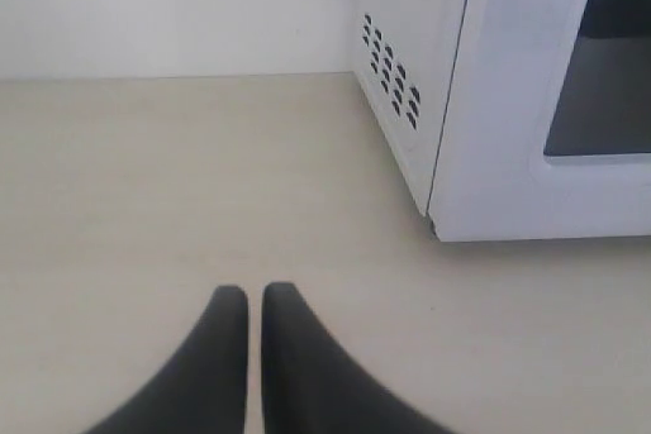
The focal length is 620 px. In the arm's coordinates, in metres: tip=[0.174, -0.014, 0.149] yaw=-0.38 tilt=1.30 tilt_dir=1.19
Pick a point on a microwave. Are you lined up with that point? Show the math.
Microwave: at (524, 76)
Going straight down, the gripper lands: below the picture
Error right in the picture ≈ 0.145 m
Error up in the picture ≈ 0.233 m
Picture right, in the arm's axes = (cos(yaw), sin(yaw)) = (cos(-0.38), sin(-0.38)) = (0.929, -0.371)
Picture up, in the arm's axes = (-sin(yaw), cos(yaw)) = (0.371, 0.929)
Move = error right × picture right + error up × picture up = 0.145 × (0.929, -0.371) + 0.233 × (0.371, 0.929) = (0.221, 0.163) m
Goal = tip + move = (0.174, -0.014) + (0.221, 0.163) = (0.395, 0.149) m
Distance to move = √(0.221² + 0.163²) = 0.275 m
Lined up (within 0.02 m)? 0.275 ≥ 0.02, so no
